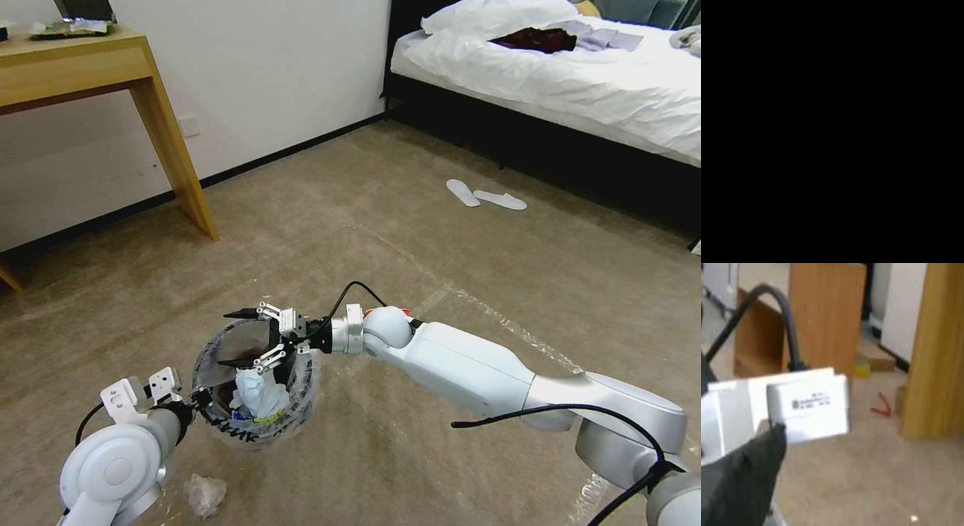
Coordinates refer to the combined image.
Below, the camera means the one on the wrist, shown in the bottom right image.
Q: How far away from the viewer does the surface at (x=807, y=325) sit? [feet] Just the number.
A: 4.8
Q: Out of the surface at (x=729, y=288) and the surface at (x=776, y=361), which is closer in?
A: surface at (x=776, y=361)
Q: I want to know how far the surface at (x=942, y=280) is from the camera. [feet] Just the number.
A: 4.6
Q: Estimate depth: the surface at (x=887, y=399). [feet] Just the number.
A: 6.1
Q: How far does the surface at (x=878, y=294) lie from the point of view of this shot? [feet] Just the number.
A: 9.9
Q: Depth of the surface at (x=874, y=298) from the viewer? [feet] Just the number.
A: 10.0
